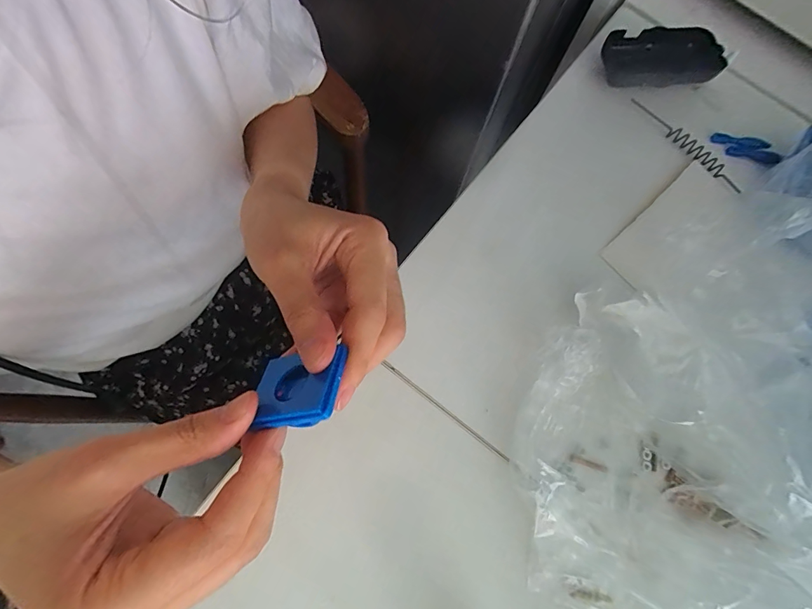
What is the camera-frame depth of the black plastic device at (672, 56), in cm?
35.5
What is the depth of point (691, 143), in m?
0.341
